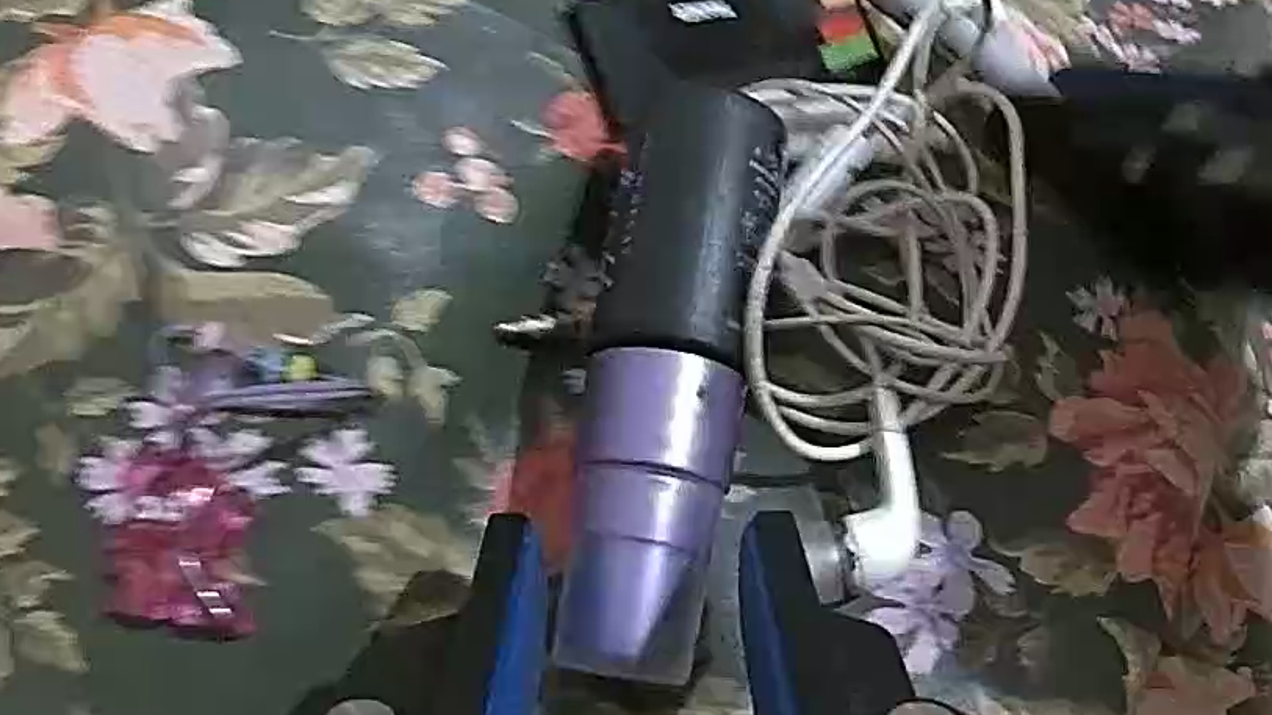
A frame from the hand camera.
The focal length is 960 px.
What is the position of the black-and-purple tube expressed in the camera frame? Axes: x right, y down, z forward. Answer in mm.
(1, 15, 108)
